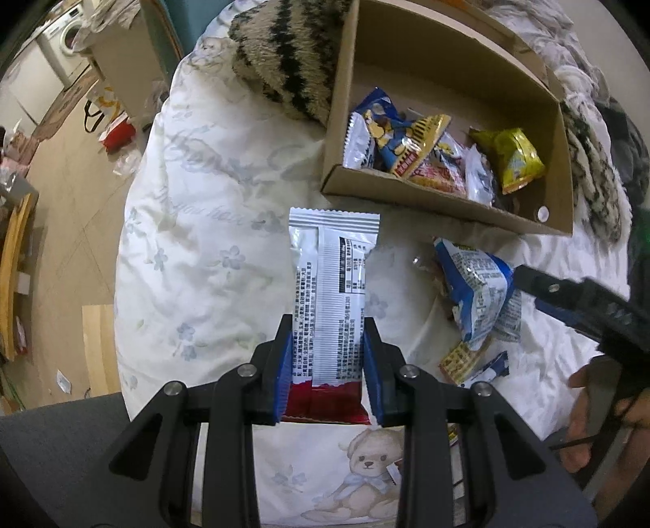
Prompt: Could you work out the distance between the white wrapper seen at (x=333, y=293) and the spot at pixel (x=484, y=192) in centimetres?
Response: 20.3

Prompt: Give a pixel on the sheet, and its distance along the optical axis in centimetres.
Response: (x=195, y=228), 20.1 centimeters

